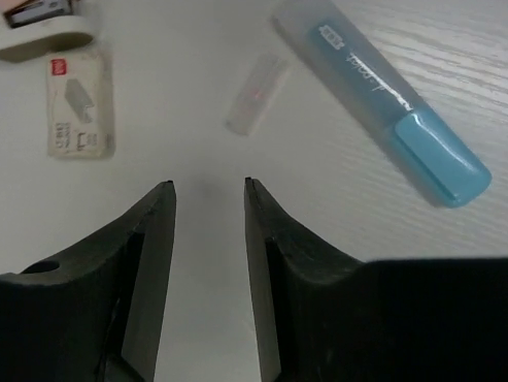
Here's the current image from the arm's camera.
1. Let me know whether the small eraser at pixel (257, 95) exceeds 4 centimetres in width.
No.
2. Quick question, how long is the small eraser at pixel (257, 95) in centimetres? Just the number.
4.2
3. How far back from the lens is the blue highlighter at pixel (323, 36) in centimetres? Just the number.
17.9
